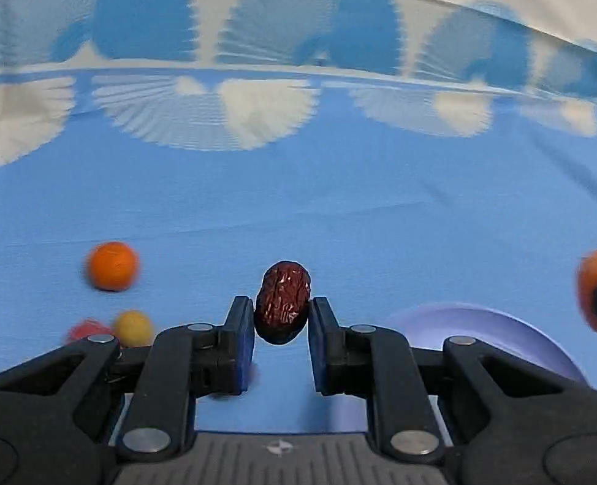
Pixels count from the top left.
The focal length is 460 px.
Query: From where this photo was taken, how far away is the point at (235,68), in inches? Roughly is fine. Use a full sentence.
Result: The point at (235,68) is at a depth of 21 inches.
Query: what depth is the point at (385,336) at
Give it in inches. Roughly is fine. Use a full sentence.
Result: The point at (385,336) sits 4 inches from the camera.
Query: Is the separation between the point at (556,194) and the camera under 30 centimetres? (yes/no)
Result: No
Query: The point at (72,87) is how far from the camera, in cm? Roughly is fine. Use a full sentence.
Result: The camera sees the point at (72,87) at a depth of 46 centimetres.
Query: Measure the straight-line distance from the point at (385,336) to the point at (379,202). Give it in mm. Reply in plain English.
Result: Straight-line distance, the point at (385,336) to the point at (379,202): 344 millimetres.
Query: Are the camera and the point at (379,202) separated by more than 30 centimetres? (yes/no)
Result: Yes
